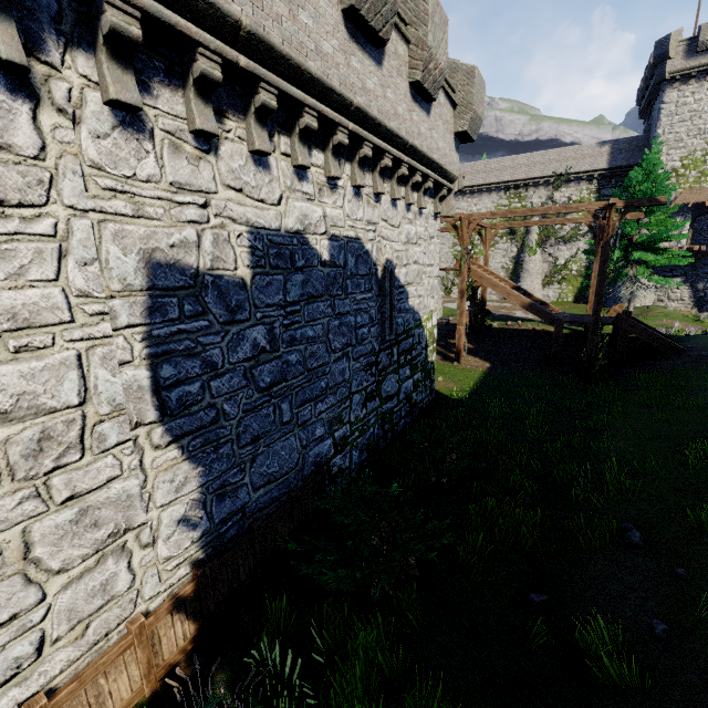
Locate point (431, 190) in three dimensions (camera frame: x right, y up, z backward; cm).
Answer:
(267, 558, -1210)

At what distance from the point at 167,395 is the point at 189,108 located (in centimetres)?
367

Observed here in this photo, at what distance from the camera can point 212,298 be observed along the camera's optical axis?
16.9ft

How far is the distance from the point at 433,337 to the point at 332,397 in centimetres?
699

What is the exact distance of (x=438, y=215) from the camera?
42.4 ft

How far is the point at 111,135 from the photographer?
12.6 feet

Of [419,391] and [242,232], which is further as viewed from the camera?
[419,391]

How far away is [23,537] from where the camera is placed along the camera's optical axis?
3.53 m

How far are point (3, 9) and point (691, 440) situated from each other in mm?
14291

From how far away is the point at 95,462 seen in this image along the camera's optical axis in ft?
13.2

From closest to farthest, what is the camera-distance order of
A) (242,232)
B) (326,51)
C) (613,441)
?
1. (242,232)
2. (326,51)
3. (613,441)

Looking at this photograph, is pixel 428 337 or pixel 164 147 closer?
pixel 164 147

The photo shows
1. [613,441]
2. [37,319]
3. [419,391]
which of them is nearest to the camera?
[37,319]

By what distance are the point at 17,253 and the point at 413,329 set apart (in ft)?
33.2

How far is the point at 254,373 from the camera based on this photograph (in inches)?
236

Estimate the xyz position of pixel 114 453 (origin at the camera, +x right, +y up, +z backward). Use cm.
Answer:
(-283, -117, -418)

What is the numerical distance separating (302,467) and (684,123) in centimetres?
4379

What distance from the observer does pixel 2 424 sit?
10.8 ft

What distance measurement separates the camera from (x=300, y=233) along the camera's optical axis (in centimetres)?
661

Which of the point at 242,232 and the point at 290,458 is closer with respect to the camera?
the point at 242,232

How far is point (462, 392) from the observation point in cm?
1541

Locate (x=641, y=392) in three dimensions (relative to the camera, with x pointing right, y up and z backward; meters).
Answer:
(11.03, -1.47, -13.60)

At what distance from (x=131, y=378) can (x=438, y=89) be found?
33.4 feet
